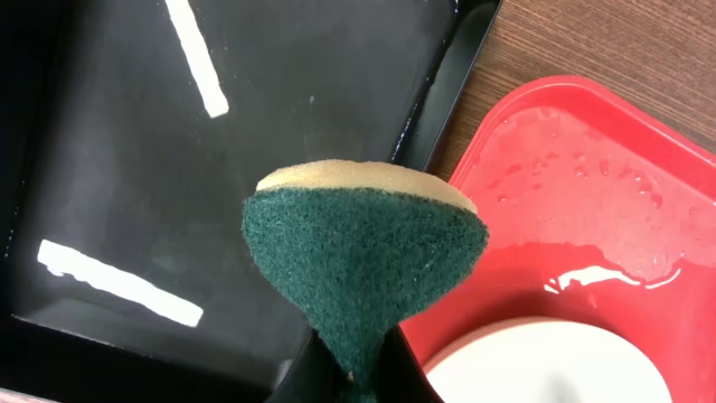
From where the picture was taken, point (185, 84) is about 181 millimetres away.
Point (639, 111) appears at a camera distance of 189 millimetres.
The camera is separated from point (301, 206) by 68 millimetres.
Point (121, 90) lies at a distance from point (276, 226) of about 161 millimetres.
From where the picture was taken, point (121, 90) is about 179 millimetres away.
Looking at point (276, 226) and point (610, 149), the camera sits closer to point (276, 226).
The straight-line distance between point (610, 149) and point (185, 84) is 236 millimetres.
